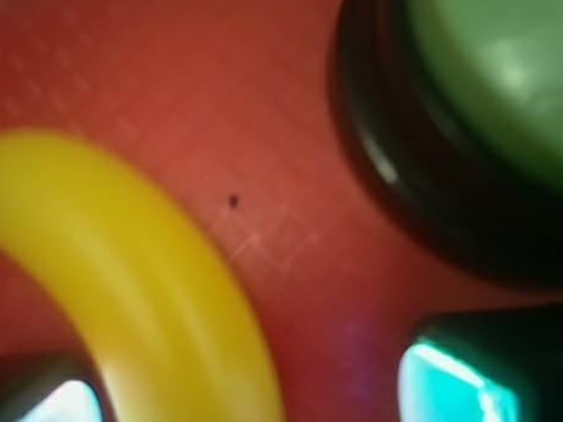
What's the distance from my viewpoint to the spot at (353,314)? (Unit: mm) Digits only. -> 76
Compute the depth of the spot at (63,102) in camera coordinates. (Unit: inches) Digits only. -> 3.4
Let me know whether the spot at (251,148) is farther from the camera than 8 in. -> no
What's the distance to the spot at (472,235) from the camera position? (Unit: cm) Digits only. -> 6.9
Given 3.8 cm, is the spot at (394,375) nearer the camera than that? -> no
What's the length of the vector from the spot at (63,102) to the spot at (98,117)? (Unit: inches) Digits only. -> 0.4
